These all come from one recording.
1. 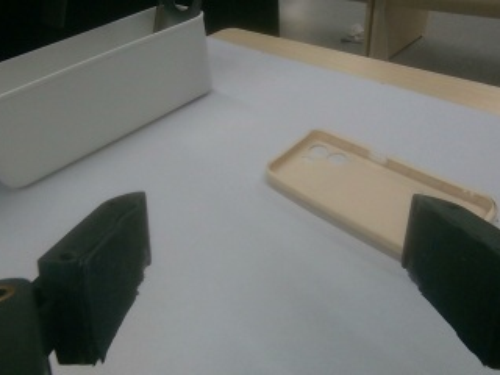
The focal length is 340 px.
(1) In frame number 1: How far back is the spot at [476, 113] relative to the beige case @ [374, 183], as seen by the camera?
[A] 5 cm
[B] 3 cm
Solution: [A] 5 cm
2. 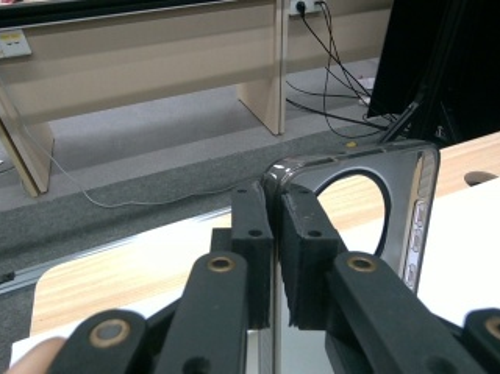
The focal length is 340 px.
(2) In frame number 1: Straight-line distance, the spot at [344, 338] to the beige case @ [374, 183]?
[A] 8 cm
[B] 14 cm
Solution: [B] 14 cm
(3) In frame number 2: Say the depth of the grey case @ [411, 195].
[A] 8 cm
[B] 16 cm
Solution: [B] 16 cm
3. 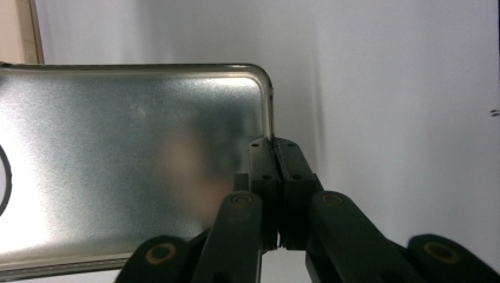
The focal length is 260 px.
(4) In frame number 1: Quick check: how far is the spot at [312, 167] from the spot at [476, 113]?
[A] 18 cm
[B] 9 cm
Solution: [A] 18 cm
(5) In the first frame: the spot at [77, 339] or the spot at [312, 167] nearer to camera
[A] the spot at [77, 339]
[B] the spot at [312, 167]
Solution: [A] the spot at [77, 339]
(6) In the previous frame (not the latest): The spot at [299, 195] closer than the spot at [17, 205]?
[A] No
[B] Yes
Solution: [B] Yes
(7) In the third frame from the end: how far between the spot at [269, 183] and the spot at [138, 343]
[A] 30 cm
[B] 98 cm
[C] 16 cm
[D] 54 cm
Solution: [C] 16 cm
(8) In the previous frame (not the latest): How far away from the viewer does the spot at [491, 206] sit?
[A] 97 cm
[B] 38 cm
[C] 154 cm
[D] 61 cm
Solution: [B] 38 cm
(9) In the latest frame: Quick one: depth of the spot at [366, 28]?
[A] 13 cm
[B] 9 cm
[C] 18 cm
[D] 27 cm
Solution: [A] 13 cm
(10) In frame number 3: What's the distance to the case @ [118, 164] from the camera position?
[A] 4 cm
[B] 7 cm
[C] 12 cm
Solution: [C] 12 cm
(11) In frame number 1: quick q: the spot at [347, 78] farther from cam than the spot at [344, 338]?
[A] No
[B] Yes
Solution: [B] Yes
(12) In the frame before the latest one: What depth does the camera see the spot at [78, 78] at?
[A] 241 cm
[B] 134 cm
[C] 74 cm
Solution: [B] 134 cm
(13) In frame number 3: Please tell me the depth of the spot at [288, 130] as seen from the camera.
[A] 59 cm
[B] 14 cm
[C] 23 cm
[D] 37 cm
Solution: [B] 14 cm
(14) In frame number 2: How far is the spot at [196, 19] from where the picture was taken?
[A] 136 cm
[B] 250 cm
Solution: [A] 136 cm
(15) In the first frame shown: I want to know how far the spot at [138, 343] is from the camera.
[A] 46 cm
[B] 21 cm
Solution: [B] 21 cm
